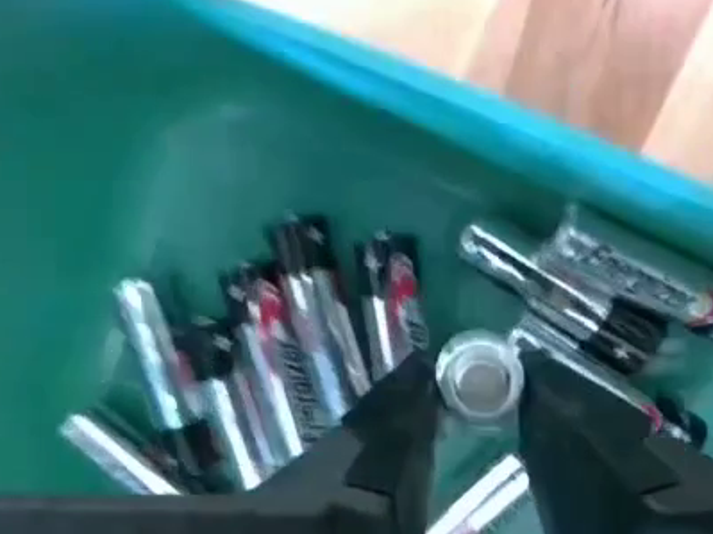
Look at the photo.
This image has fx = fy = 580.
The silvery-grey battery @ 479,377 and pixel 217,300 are 0.080 m apart.
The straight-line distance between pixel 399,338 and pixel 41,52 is 0.086 m.
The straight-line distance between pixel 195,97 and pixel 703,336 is 0.130 m.
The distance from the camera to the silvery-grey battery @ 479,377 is 0.092 m.
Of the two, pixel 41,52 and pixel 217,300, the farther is pixel 217,300.
